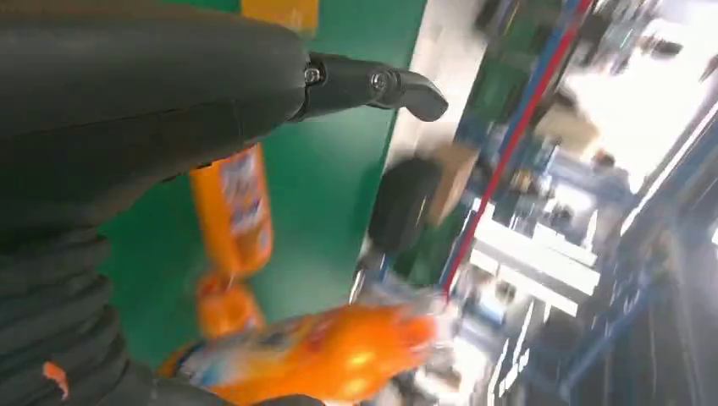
Work out whether point 423,282 or point 327,304 is the more distant one. Answer: Probably point 423,282.
